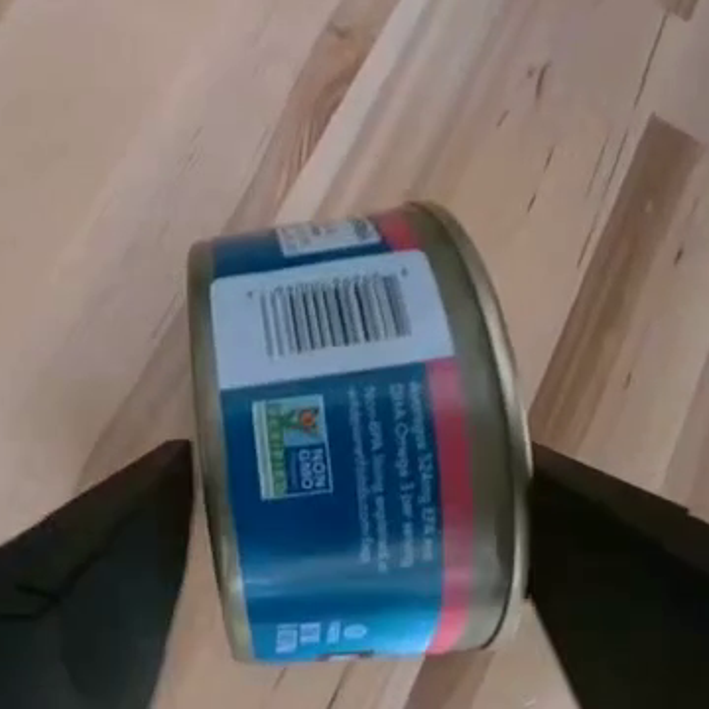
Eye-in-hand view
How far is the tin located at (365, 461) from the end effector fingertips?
Approximately 2.4 centimeters
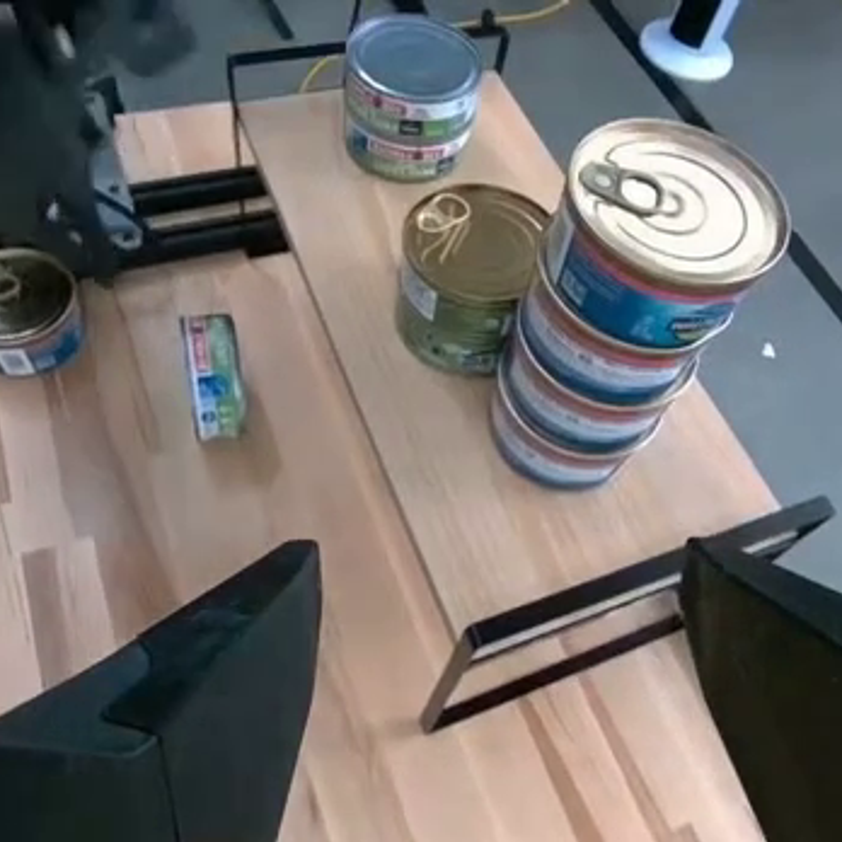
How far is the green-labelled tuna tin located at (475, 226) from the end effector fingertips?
Approximately 33.2 centimeters
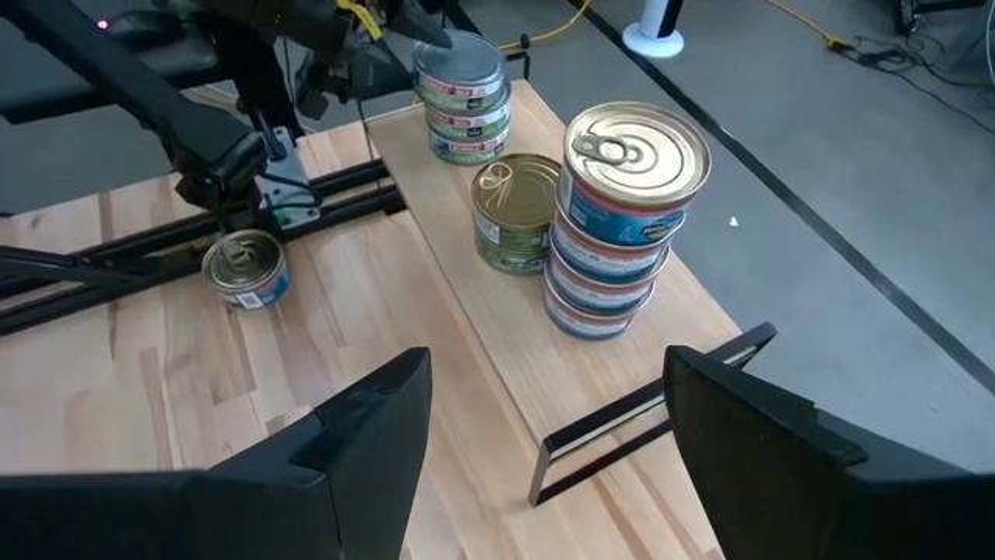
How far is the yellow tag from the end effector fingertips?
Approximately 38.5 centimeters
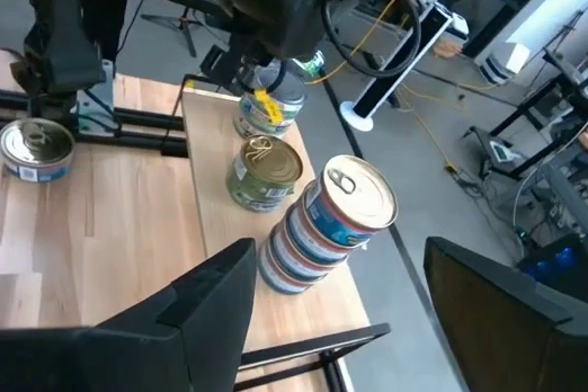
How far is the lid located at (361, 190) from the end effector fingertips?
Approximately 25.3 centimeters
